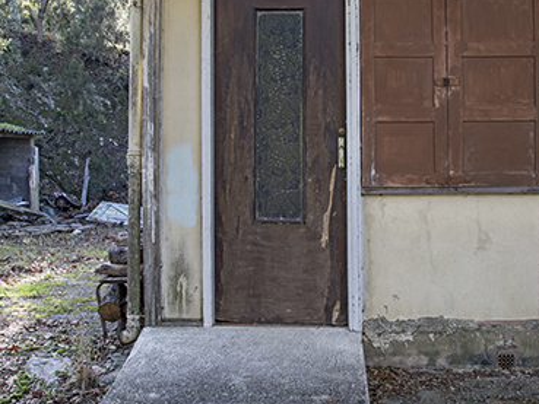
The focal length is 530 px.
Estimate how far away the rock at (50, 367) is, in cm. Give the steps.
Edges: (25, 366), (70, 366)
True span ≈ 32.0 cm
Span in the image = 70 - 25 = 45 px
Depth = focal length · true span / span in the image = 530 · 32.0 / 45 = 376.9 cm
